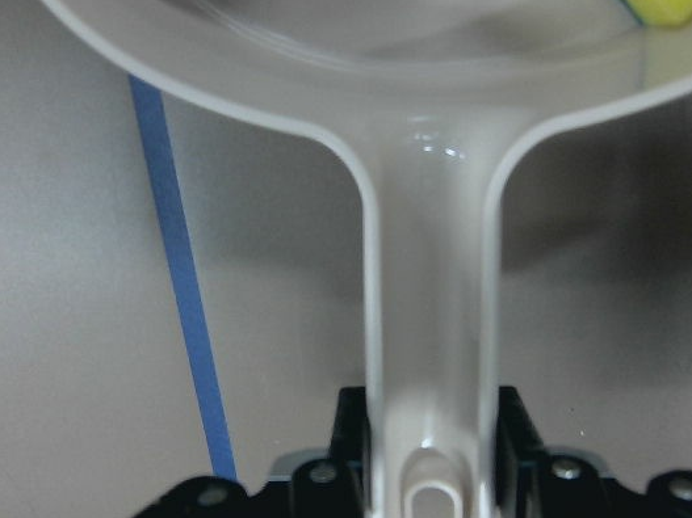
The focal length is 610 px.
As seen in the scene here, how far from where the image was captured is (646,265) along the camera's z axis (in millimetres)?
193

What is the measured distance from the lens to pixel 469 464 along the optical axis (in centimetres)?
15.5

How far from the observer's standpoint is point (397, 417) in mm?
160

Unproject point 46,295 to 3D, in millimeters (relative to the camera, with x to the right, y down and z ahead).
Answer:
(-110, 14, 233)

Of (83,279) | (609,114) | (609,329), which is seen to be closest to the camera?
(609,114)

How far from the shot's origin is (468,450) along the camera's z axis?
0.510ft

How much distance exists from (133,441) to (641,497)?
202mm

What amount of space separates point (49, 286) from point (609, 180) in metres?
0.198

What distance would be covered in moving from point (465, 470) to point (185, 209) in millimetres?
124

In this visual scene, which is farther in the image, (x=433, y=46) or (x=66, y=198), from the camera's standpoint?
(x=66, y=198)

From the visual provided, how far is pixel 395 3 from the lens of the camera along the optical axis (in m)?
0.175

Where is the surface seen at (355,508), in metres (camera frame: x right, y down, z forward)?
(0.001, 0.040, 0.099)

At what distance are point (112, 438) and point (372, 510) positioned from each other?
14.7 centimetres

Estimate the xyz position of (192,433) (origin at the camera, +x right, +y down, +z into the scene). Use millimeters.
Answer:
(-60, 69, 244)

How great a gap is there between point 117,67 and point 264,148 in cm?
5.2

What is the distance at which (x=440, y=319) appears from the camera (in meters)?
0.159

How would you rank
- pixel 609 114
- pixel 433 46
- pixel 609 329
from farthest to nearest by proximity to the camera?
pixel 609 329, pixel 433 46, pixel 609 114

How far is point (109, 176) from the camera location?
21.2cm

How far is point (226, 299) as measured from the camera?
0.221 meters

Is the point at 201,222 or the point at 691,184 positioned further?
the point at 201,222

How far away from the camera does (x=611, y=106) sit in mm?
142

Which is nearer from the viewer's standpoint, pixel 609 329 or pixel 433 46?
pixel 433 46

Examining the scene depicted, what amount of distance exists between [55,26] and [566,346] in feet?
0.641
